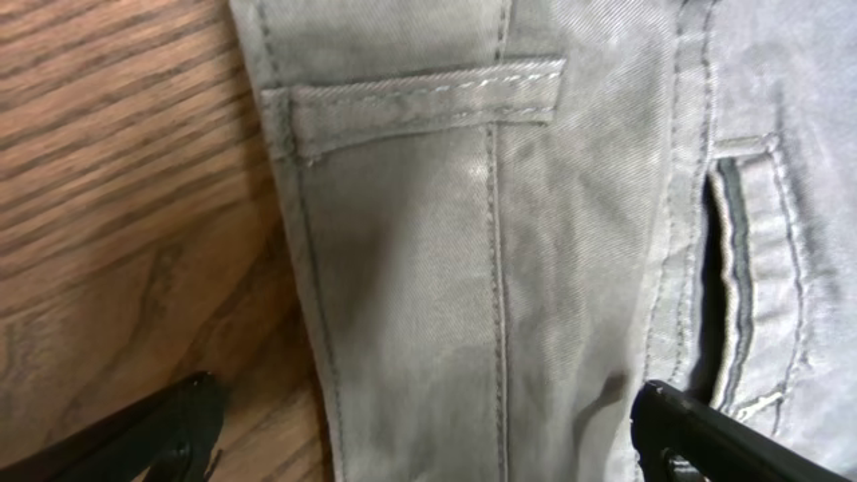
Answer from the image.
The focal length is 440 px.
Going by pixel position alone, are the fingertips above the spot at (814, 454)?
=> yes
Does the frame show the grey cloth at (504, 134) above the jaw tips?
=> yes
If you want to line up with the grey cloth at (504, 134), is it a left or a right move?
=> right
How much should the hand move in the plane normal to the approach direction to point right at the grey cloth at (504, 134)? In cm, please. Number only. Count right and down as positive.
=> [1.8, -5.0]
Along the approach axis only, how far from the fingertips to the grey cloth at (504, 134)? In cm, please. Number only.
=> 3.0
